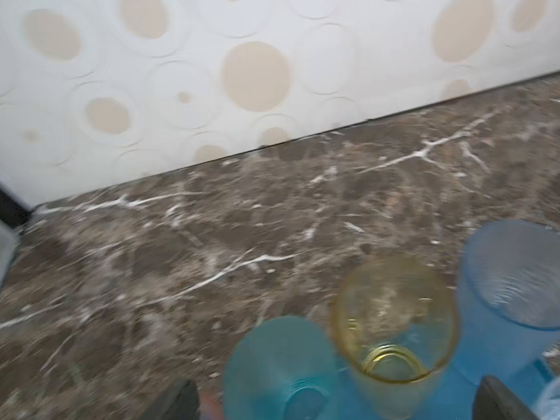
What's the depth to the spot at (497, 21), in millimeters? Around 494 mm.
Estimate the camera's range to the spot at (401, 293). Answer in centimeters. The camera is 24.6 cm from the spot at (401, 293).
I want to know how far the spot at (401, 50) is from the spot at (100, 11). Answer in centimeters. 41.4 cm or so.
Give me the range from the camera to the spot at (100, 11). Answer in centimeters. It's 45.3 cm away.
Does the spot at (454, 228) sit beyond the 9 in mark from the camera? yes
